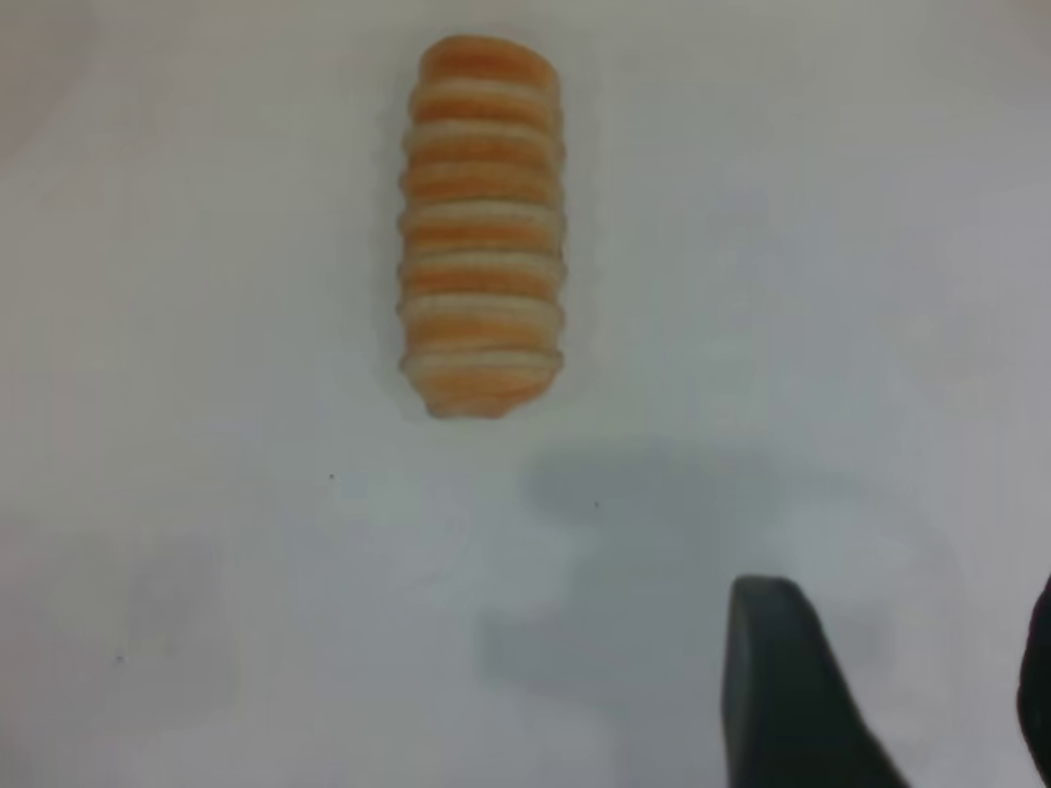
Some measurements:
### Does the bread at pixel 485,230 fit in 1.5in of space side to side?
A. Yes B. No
B. No

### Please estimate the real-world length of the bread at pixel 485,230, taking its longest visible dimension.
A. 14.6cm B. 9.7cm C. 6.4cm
A. 14.6cm

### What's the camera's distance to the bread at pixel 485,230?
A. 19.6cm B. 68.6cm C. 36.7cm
C. 36.7cm

